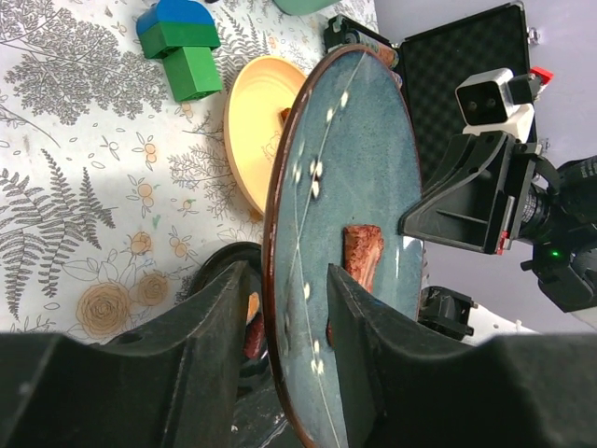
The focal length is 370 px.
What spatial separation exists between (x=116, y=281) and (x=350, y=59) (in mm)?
229

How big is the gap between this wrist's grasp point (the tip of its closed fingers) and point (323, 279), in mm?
39

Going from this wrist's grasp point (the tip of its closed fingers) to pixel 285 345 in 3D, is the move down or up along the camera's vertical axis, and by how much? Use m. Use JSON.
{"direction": "down", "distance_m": 0.026}

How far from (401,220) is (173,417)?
236 millimetres

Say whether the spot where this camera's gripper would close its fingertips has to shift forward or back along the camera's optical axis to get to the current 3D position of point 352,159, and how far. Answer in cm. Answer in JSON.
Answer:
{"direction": "forward", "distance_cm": 6.2}

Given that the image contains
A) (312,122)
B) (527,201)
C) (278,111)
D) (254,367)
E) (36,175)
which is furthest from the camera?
(278,111)

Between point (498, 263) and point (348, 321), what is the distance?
0.777 metres

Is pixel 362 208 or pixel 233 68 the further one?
pixel 233 68

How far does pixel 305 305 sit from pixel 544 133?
67.6 centimetres

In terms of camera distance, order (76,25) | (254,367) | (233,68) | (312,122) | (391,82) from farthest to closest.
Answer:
(233,68) → (254,367) → (76,25) → (391,82) → (312,122)

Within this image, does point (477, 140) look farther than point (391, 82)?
Yes

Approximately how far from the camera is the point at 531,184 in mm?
322

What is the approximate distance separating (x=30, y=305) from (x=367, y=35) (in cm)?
58.6

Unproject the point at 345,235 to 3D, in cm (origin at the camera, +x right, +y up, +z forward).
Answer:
(3.0, -0.5, 20.3)

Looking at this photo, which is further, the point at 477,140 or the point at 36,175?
the point at 477,140

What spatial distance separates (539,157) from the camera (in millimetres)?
288

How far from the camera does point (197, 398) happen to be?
0.069m

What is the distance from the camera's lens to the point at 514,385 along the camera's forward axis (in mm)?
31

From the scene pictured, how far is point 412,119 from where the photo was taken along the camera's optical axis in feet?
2.308

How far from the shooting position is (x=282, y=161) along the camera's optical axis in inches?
4.71

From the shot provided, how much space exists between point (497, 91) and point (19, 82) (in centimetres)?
36.1

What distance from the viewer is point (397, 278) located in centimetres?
26.9

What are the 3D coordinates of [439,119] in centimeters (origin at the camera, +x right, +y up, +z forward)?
(27.8, 20.2, 67.9)

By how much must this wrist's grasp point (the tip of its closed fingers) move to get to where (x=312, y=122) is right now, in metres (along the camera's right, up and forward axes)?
(0.011, 0.063, 0.008)

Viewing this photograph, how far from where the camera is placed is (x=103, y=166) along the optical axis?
0.276 m

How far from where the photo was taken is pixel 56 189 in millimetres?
250

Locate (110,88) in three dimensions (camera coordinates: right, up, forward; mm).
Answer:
(-142, 109, 285)
